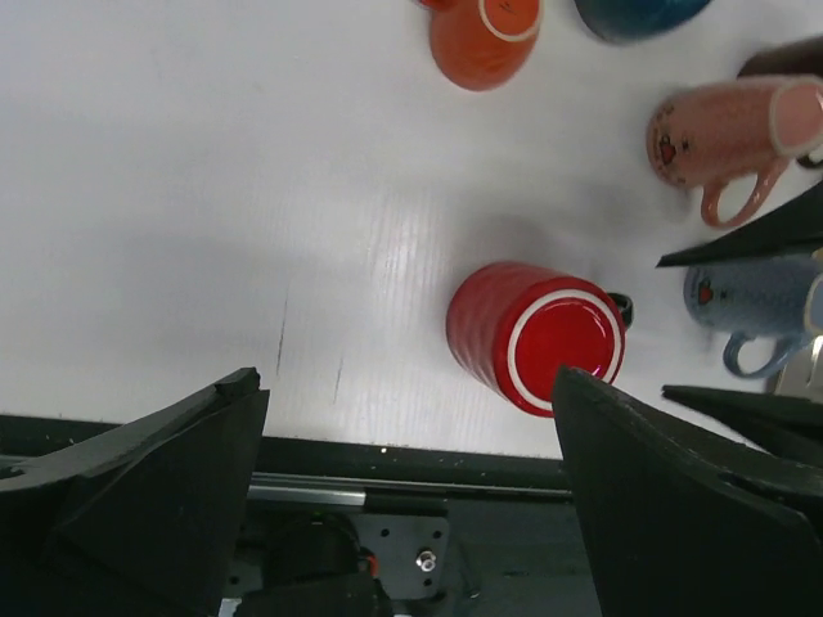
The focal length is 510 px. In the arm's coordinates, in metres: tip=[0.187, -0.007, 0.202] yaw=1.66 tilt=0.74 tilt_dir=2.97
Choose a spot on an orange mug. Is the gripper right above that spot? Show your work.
Orange mug: pixel (484, 39)
Where the gripper would land: (346, 293)
Gap right in the image ~ 0.073 m
Gap up in the image ~ 0.146 m
Image right, in the arm's axes = (cos(yaw), sin(yaw)) = (cos(1.66), sin(1.66)) = (-0.089, 0.996)
Image up, in the arm's axes = (-sin(yaw), cos(yaw)) = (-0.996, -0.089)
Move = gap right * image right + gap up * image up = 0.073 * (-0.089, 0.996) + 0.146 * (-0.996, -0.089) = (-0.152, 0.060) m
Target = tip + move = (0.187, -0.007) + (-0.152, 0.060) = (0.035, 0.053) m
Distance to move = sqrt((-0.152)**2 + 0.060**2) = 0.163 m
Lined up (within 0.02 m)? 0.163 >= 0.02, so no
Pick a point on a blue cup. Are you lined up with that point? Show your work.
Blue cup: pixel (615, 19)
Where the gripper would land: (346, 293)
Gap right in the image ~ 0.165 m
Gap up in the image ~ 0.170 m
Image right, in the arm's axes = (cos(yaw), sin(yaw)) = (cos(1.66), sin(1.66)) = (-0.089, 0.996)
Image up, in the arm's axes = (-sin(yaw), cos(yaw)) = (-0.996, -0.089)
Move = gap right * image right + gap up * image up = 0.165 * (-0.089, 0.996) + 0.170 * (-0.996, -0.089) = (-0.184, 0.149) m
Target = tip + move = (0.187, -0.007) + (-0.184, 0.149) = (0.003, 0.142) m
Distance to move = sqrt((-0.184)**2 + 0.149**2) = 0.237 m
Lined up (within 0.02 m)? 0.237 >= 0.02, so no
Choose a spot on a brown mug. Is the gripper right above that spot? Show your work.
Brown mug: pixel (795, 58)
Where the gripper would land: (346, 293)
Gap right in the image ~ 0.295 m
Gap up in the image ~ 0.154 m
Image right, in the arm's axes = (cos(yaw), sin(yaw)) = (cos(1.66), sin(1.66)) = (-0.089, 0.996)
Image up, in the arm's axes = (-sin(yaw), cos(yaw)) = (-0.996, -0.089)
Move = gap right * image right + gap up * image up = 0.295 * (-0.089, 0.996) + 0.154 * (-0.996, -0.089) = (-0.180, 0.280) m
Target = tip + move = (0.187, -0.007) + (-0.180, 0.280) = (0.007, 0.273) m
Distance to move = sqrt((-0.180)**2 + 0.280**2) = 0.333 m
Lined up (within 0.02 m)? 0.333 >= 0.02, so no
